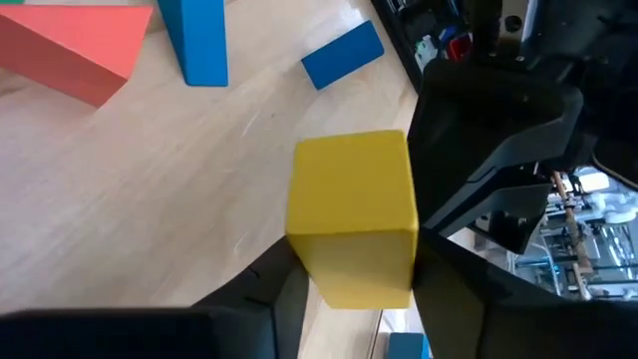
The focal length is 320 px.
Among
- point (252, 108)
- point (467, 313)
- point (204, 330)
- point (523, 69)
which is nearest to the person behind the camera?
point (204, 330)

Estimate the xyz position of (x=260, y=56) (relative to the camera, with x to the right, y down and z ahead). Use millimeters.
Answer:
(-44, -90, 234)

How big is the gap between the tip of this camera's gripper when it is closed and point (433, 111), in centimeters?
6.3

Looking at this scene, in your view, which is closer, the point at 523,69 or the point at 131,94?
the point at 523,69

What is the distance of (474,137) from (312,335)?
0.159m

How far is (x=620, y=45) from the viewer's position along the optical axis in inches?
4.80

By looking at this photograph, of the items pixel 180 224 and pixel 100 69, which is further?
pixel 180 224

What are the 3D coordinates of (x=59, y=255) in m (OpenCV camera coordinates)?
(-0.096, 0.028, 0.117)

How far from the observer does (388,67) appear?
438mm

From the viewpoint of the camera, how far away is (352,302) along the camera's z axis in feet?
0.369

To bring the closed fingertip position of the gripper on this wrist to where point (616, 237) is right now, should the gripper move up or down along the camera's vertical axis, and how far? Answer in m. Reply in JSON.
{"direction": "down", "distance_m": 0.538}

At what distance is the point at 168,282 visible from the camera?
0.146 m

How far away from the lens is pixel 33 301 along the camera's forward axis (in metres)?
0.109

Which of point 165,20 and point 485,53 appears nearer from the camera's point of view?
point 485,53

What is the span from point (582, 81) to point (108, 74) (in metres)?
0.178

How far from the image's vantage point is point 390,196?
0.251ft

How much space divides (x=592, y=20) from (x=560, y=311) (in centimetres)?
13.6

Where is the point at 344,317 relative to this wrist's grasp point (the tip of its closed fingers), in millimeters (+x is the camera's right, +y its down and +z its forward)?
(6, 83, 129)

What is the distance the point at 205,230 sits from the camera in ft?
0.547

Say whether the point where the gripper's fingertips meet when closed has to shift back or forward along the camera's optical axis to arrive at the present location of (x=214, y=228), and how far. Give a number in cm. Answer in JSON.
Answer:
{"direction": "forward", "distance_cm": 6.2}

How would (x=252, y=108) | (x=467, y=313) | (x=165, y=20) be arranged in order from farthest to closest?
(x=252, y=108) → (x=165, y=20) → (x=467, y=313)

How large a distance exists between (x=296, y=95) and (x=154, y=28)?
112 mm

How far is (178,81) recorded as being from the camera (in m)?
0.175

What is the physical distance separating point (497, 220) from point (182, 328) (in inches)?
7.97

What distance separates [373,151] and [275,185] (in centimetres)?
13.8

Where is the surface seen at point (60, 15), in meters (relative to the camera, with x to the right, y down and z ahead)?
(-0.090, -0.057, 0.111)

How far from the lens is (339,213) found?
0.249 feet
